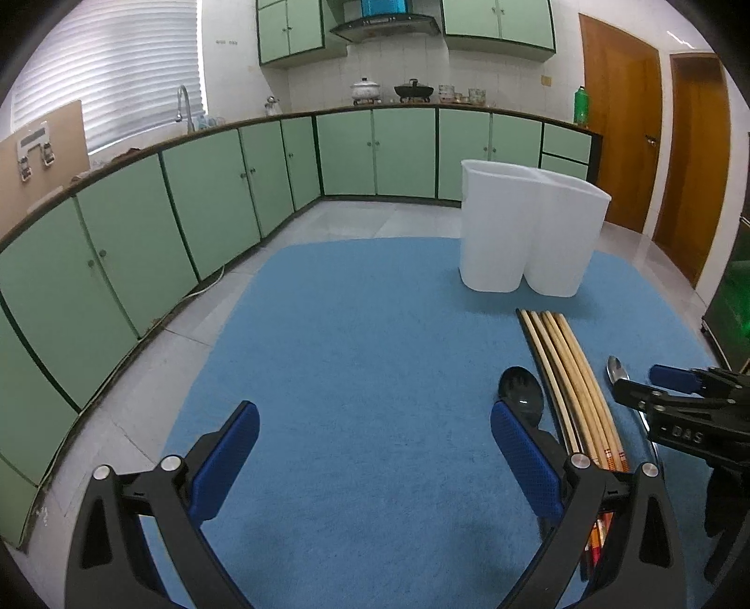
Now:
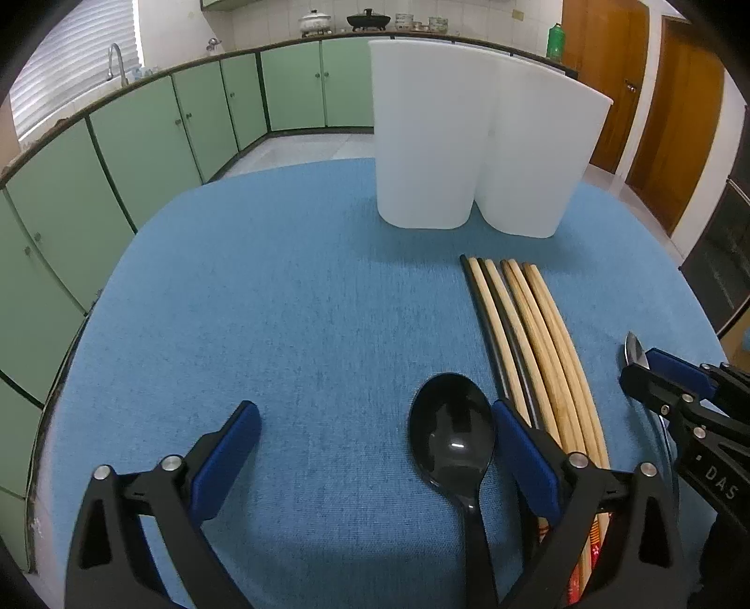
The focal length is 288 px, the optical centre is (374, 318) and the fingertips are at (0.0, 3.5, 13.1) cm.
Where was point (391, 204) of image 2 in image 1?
[473, 276]
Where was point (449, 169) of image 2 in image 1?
[509, 253]
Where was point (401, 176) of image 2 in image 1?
[480, 256]
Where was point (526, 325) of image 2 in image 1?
[558, 350]
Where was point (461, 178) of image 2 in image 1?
[516, 259]
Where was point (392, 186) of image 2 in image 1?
[474, 263]
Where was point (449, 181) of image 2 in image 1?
[509, 260]
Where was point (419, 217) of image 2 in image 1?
[490, 284]
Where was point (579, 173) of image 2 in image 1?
[589, 251]
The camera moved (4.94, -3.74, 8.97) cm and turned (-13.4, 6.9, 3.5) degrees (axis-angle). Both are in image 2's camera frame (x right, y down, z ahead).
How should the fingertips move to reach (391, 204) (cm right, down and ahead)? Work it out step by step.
Match in image 1: (473, 276)
Lens distortion: too large to triangulate
Depth ~ 17.3 cm
Right of the camera ~ 1.1 cm
Down from the camera ~ -7.3 cm
Offset = (right, down, depth) - fingertips = (1.1, -7.3, 17.3) - (0.0, 3.5, 13.1) = (1.1, -10.8, 4.2) cm
Would the fingertips close on that exact spot? no
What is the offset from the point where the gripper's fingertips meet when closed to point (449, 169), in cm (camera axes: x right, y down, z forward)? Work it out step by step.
Match in image 1: (509, 253)
Lens distortion: too large to triangulate
Depth ~ 14.8 cm
Right of the camera ~ 4.4 cm
Down from the camera ~ -8.7 cm
Offset = (right, down, depth) - fingertips = (4.4, -8.7, 14.8) - (0.0, 3.5, 13.1) = (4.4, -12.2, 1.7) cm
Would the fingertips close on that exact spot? no
